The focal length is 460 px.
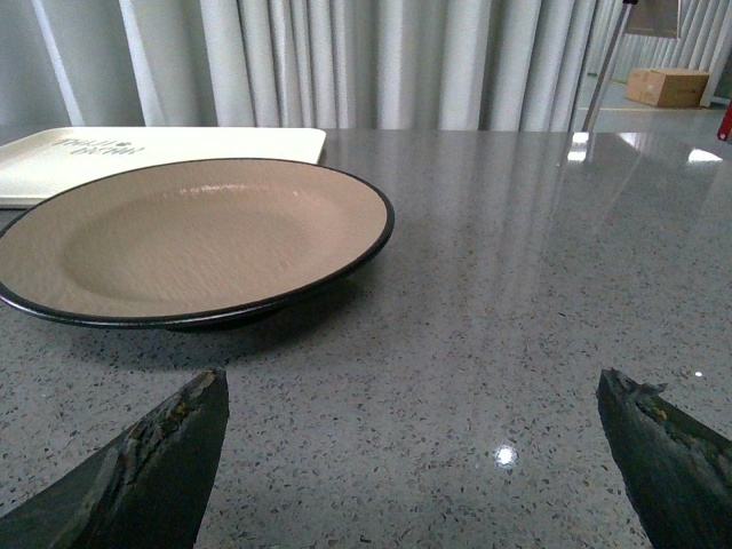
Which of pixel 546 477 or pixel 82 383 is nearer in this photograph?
pixel 546 477

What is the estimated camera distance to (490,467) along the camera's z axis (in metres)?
0.177

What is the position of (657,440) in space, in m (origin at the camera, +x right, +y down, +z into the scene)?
(0.052, 0.029, 0.081)

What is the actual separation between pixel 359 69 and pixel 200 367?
564 millimetres

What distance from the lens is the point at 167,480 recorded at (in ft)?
0.252

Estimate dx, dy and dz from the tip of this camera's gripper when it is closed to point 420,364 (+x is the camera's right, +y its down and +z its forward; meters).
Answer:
(0.019, 0.020, 0.129)

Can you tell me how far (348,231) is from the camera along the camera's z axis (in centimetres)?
28.4

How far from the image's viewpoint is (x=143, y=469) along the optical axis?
70 mm

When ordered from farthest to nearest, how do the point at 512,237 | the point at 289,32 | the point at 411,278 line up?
the point at 289,32, the point at 512,237, the point at 411,278

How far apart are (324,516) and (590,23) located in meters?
0.703

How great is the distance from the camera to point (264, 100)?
2.187 ft

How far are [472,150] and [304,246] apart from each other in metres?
0.369

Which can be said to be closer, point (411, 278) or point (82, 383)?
point (82, 383)

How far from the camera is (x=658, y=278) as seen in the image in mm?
308

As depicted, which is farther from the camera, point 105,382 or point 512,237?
point 512,237

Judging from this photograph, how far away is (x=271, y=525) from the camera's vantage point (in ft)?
0.512

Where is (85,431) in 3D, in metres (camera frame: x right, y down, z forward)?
(-0.119, 0.064, 0.190)

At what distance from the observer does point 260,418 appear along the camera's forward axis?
0.197 metres

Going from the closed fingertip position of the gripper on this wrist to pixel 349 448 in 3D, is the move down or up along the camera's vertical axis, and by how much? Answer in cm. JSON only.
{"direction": "down", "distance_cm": 4.6}

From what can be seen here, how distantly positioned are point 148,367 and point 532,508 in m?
0.183

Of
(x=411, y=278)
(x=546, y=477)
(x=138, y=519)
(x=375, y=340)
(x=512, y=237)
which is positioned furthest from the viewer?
(x=512, y=237)

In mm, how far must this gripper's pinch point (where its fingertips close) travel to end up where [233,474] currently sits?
107

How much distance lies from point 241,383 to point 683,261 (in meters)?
0.319

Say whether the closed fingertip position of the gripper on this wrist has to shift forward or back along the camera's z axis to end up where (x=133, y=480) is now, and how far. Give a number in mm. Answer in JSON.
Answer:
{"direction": "back", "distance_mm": 33}

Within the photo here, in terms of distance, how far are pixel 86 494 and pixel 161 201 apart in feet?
1.005

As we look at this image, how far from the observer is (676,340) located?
24.8 centimetres

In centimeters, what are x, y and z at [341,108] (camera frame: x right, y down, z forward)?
(-3.7, -25.6, 67.6)
